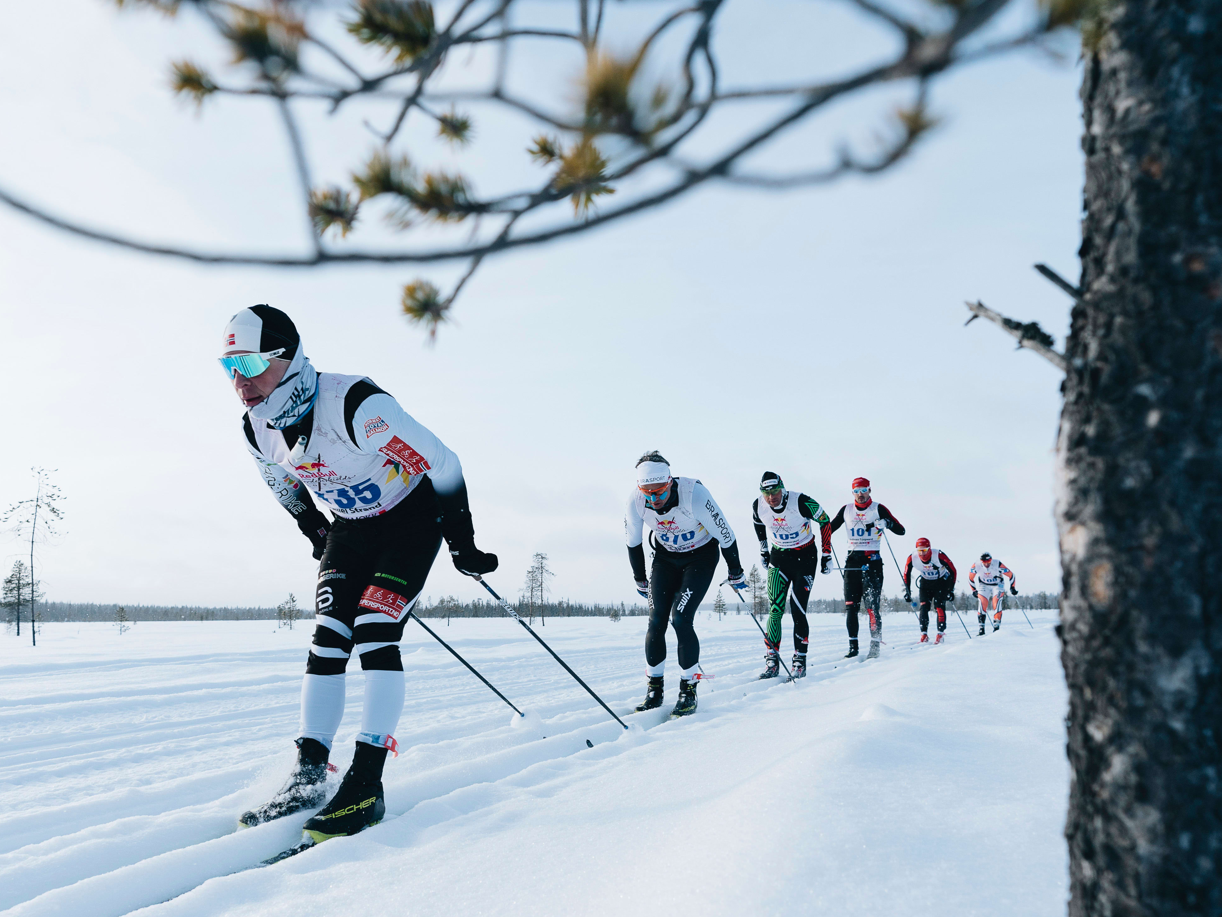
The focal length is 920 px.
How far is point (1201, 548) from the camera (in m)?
1.247
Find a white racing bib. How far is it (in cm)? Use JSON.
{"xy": [345, 458], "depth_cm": 288.7}
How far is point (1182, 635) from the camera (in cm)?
124.3
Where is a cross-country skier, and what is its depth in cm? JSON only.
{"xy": [351, 549], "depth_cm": 299.9}
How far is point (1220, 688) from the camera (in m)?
1.247
